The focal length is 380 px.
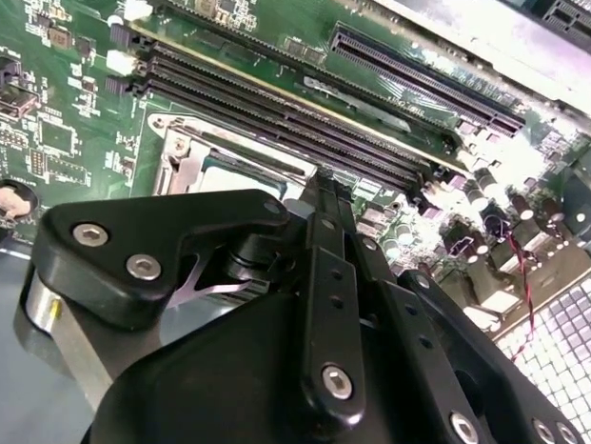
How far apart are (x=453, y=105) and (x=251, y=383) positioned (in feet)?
0.45

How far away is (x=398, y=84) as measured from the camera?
160 mm

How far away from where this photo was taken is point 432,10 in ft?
0.27

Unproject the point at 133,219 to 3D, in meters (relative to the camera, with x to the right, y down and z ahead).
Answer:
(-0.035, 0.000, 0.081)

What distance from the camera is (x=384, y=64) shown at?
0.480 feet

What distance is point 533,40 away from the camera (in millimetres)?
83

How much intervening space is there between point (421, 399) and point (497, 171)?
15.2 centimetres

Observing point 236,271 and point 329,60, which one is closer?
point 236,271

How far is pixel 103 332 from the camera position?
0.07 m

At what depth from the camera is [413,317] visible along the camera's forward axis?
0.287 feet

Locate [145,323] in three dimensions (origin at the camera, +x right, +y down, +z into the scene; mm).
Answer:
(-29, 19, 72)

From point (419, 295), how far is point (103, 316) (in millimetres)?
82

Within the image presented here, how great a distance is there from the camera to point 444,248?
218 mm

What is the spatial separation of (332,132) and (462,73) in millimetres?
59

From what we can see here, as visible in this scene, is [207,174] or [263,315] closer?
[263,315]

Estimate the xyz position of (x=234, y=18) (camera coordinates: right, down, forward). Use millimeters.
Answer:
(-24, -79, 146)

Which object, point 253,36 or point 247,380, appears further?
point 253,36

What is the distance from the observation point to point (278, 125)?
0.569 ft

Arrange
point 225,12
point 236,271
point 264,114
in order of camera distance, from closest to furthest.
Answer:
point 236,271
point 225,12
point 264,114

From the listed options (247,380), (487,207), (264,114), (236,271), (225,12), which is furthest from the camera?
(487,207)

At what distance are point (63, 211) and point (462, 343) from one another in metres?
0.10

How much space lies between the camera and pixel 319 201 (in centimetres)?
13.5
